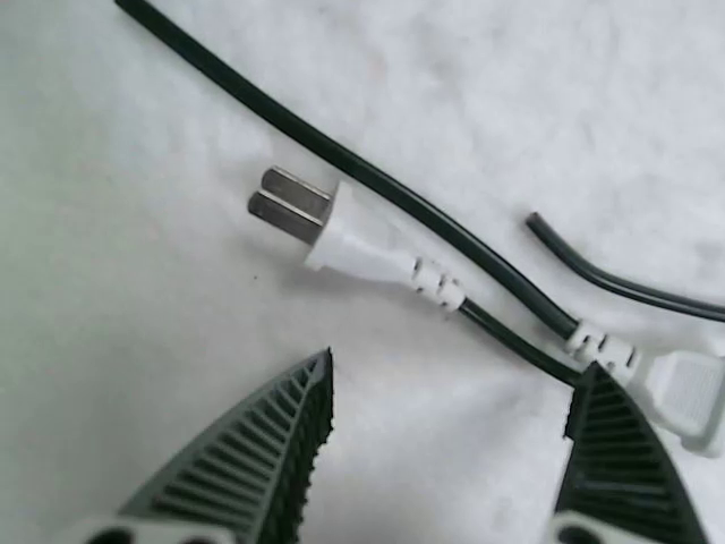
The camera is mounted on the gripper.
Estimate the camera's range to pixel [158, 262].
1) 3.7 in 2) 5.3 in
2
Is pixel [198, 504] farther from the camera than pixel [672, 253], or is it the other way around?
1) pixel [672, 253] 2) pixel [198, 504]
1
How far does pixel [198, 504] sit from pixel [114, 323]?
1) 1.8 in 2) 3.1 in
2
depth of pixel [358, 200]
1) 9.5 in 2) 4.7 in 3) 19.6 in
2
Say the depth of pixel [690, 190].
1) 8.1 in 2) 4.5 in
2
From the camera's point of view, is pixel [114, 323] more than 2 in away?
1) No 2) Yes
2
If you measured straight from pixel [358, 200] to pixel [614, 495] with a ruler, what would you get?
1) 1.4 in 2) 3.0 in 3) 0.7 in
2
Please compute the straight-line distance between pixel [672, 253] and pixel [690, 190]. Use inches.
0.6 in
